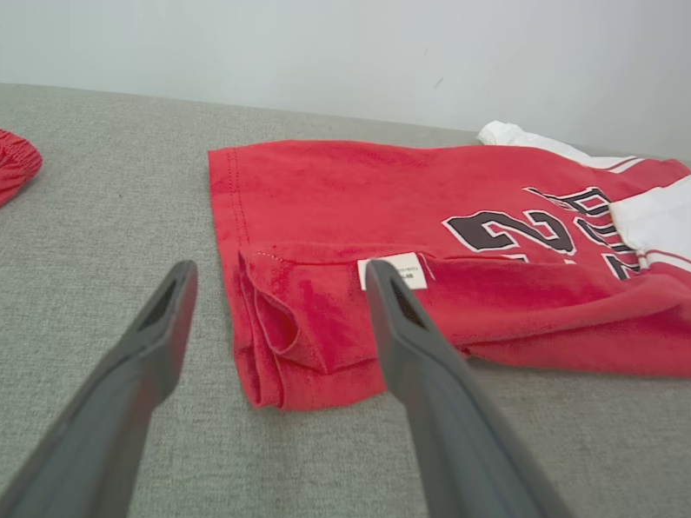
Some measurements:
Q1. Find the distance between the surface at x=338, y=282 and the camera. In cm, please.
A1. 19.0cm

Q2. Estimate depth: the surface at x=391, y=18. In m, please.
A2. 0.505m

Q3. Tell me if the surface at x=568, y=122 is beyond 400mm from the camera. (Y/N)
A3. Y

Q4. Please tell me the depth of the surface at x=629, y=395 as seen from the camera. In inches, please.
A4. 8.8in

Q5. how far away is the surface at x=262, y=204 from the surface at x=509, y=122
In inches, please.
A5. 19.8in

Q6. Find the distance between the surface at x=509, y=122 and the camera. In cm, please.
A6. 63.1cm

